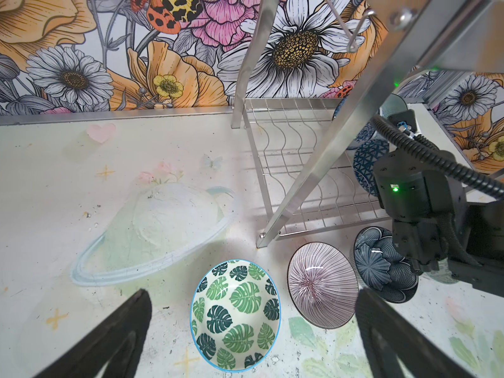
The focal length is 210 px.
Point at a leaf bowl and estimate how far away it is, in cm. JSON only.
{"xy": [235, 314], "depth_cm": 32.1}
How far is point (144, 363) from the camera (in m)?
0.284
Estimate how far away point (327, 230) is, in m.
0.420
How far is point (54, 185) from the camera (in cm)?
36.9
